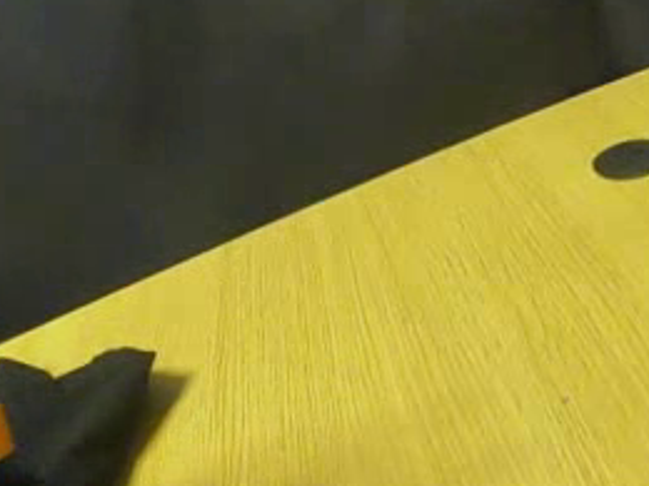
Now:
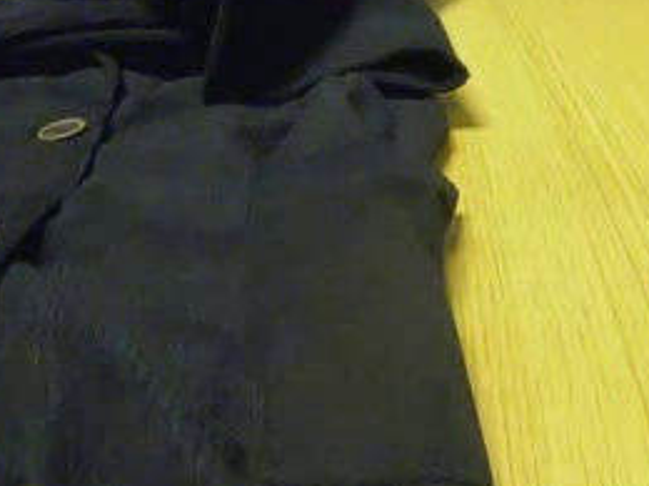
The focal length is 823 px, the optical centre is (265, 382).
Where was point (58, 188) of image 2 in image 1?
out of view
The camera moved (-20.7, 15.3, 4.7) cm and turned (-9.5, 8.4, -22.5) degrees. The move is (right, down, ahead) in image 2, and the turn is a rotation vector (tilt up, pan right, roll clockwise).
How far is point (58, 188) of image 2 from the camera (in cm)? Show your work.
In image 1: out of view, so can't triangulate
Depth by eye ≈ 26.4 cm
